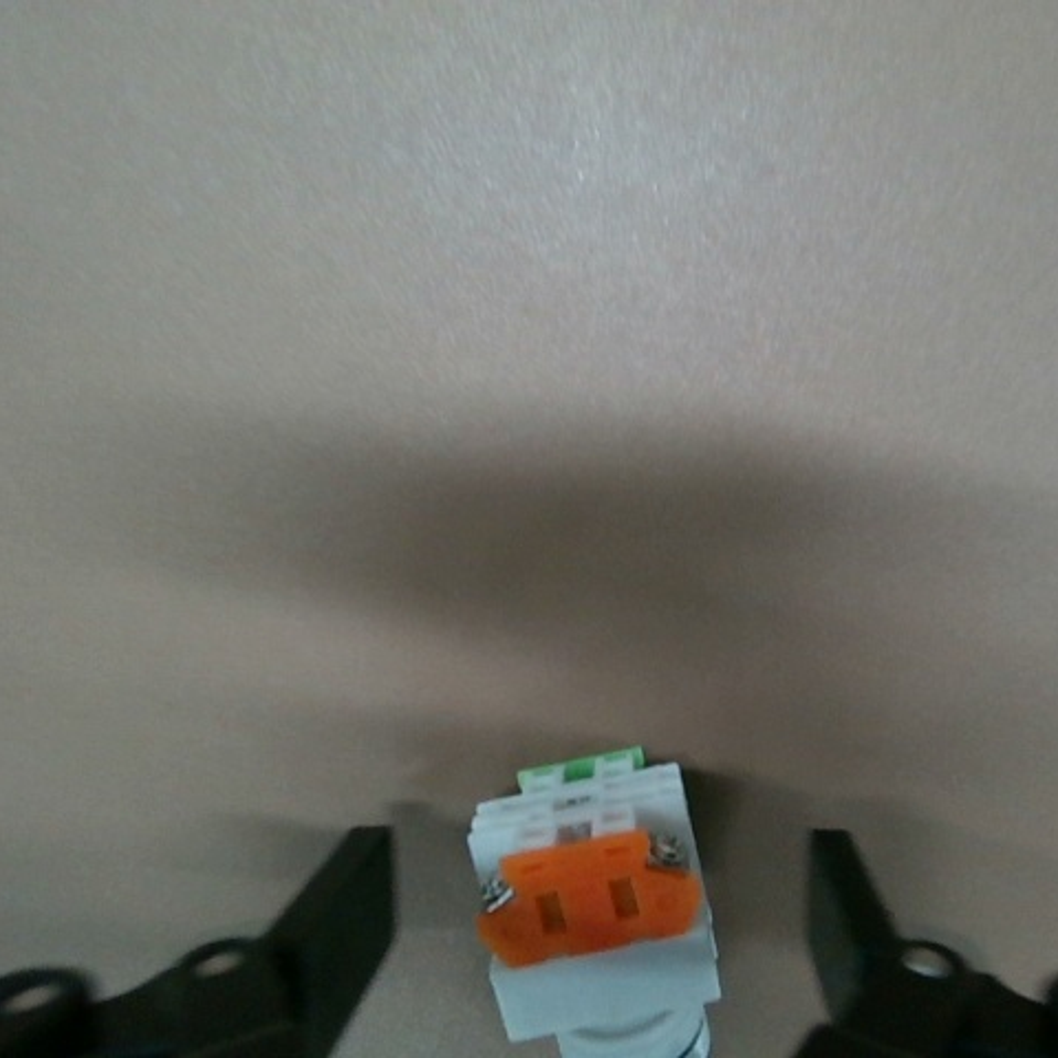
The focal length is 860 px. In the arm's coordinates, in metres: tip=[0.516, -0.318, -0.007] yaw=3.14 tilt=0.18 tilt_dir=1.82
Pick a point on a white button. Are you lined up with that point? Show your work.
White button: pixel (591, 913)
Spot straight below the gripper: (601, 861)
Offset right in the image: about -0.001 m
Offset up in the image: about 0.005 m (measured in the arm's xy plane; from this camera angle, the point appears below the landing spot)
Image right, in the arm's axes = (cos(yaw), sin(yaw)) = (cos(3.14), sin(3.14)) = (-1.000, 0.002)
Image up, in the arm's axes = (-sin(yaw), cos(yaw)) = (-0.002, -1.000)
Move = offset right * image right + offset up * image up = -0.001 * (-1.000, 0.002) + 0.005 * (-0.002, -1.000) = (0.001, -0.005) m
New position = tip + move = (0.516, -0.318) + (0.001, -0.005) = (0.517, -0.323) m
Distance to move = sqrt(0.001^2 + (-0.005)^2) = 0.005 m
Lined up (within 0.02 m)? 0.005 < 0.02, so yes
